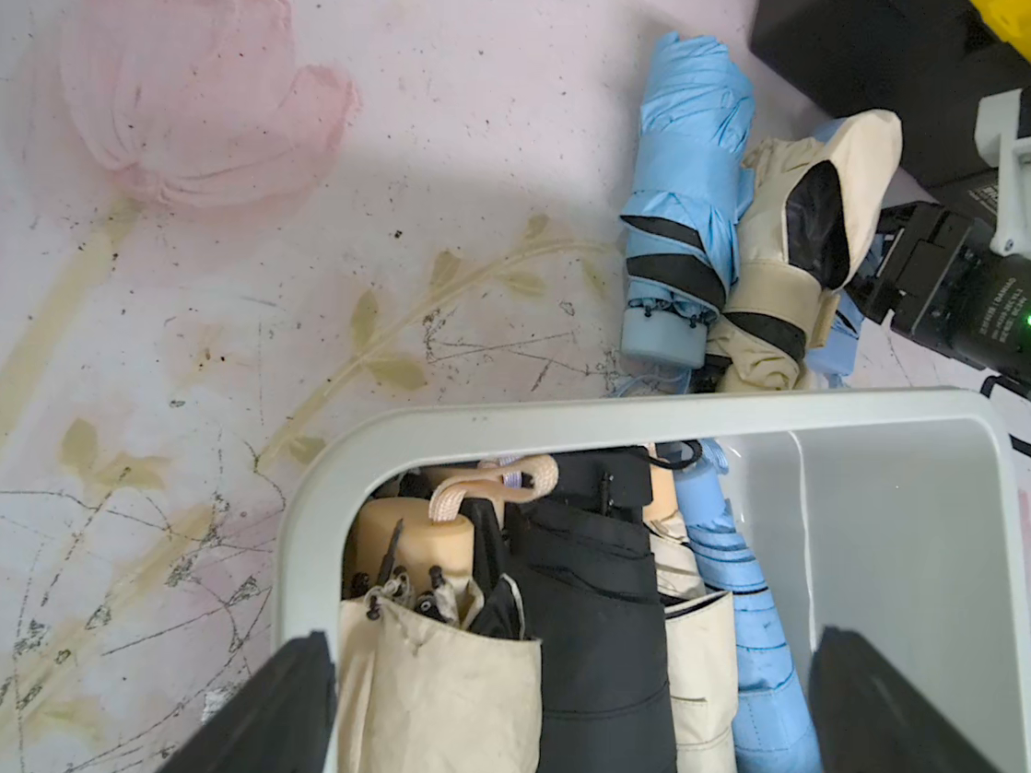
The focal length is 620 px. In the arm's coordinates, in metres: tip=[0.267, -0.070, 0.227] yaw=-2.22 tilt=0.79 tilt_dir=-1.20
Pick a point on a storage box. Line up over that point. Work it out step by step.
Storage box: pixel (872, 483)
Going straight down, the gripper lands at: (414, 563)
Gap right in the picture: about 0.238 m
Gap up in the picture: about 0.012 m
Picture right, in the arm's axes = (cos(yaw), sin(yaw)) = (cos(-2.22), sin(-2.22)) = (-0.605, -0.797)
Picture up, in the arm's axes = (-sin(yaw), cos(yaw)) = (0.797, -0.605)
Move = gap right * picture right + gap up * picture up = 0.238 * (-0.605, -0.797) + 0.012 * (0.797, -0.605) = (-0.134, -0.197) m
Target = tip + move = (0.267, -0.070) + (-0.134, -0.197) = (0.133, -0.267) m
Distance to move = sqrt((-0.134)^2 + (-0.197)^2) = 0.238 m
Lined up already (within 0.02 m)? 0.238 >= 0.02, so no
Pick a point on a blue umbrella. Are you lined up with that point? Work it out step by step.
Blue umbrella: pixel (693, 183)
Going straight down, the gripper lands at: (414, 563)
Gap right in the picture: about 0.154 m
Gap up in the picture: about 0.159 m
Picture right, in the arm's axes = (cos(yaw), sin(yaw)) = (cos(-2.22), sin(-2.22)) = (-0.605, -0.797)
Picture up, in the arm's axes = (-sin(yaw), cos(yaw)) = (0.797, -0.605)
Move = gap right * picture right + gap up * picture up = 0.154 * (-0.605, -0.797) + 0.159 * (0.797, -0.605) = (0.034, -0.219) m
Target = tip + move = (0.267, -0.070) + (0.034, -0.219) = (0.301, -0.289) m
Distance to move = sqrt(0.034^2 + (-0.219)^2) = 0.222 m
Lined up (within 0.02 m)? 0.222 >= 0.02, so no
